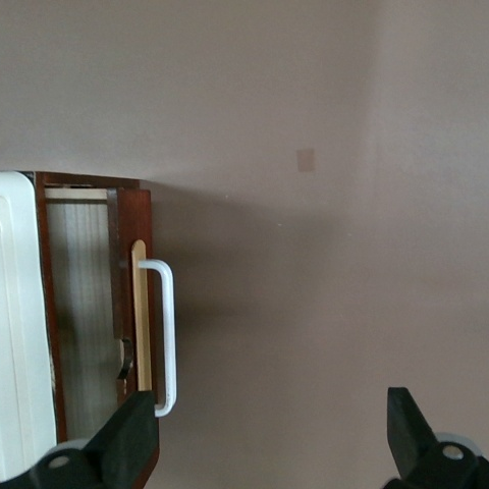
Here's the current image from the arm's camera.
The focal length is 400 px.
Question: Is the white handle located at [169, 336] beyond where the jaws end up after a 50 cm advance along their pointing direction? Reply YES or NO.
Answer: NO.

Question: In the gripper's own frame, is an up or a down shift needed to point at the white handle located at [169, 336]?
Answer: Down.

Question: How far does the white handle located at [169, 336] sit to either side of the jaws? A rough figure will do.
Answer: Left 12 cm.

